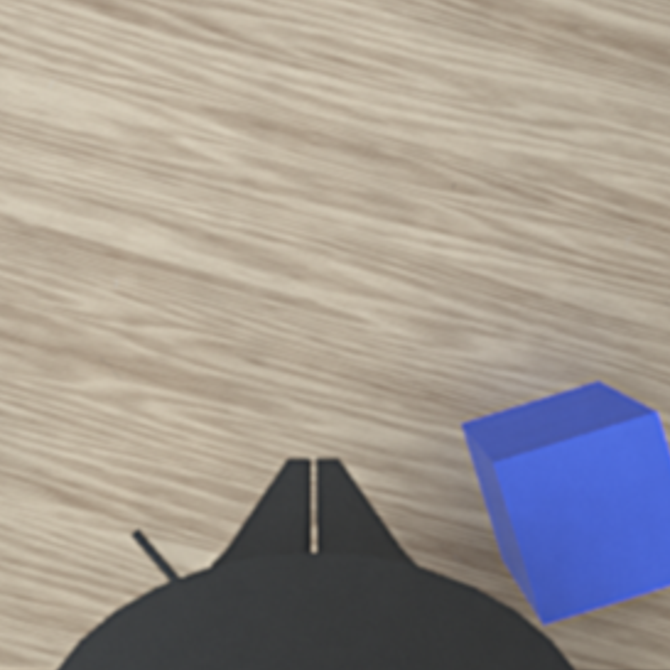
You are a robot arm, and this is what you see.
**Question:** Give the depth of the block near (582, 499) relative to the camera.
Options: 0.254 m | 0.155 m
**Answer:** 0.254 m

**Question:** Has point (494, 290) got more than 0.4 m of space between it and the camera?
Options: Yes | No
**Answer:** No

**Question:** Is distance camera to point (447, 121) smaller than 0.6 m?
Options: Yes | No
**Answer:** Yes

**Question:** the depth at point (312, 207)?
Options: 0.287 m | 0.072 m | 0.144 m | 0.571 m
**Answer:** 0.287 m

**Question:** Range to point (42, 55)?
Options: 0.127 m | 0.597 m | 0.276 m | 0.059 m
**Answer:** 0.276 m

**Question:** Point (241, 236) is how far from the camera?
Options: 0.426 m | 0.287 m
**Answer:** 0.287 m

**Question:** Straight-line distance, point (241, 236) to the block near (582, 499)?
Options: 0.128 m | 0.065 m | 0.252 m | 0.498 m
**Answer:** 0.128 m

